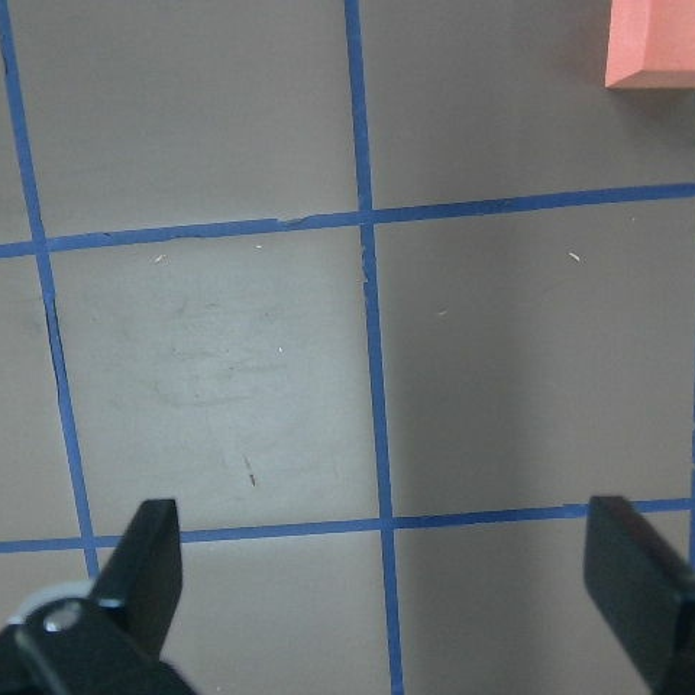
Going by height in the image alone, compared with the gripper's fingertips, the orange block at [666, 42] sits higher.
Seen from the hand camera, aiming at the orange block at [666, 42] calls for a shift up.
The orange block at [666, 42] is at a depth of 40.3 centimetres.
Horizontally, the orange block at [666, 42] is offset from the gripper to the right.
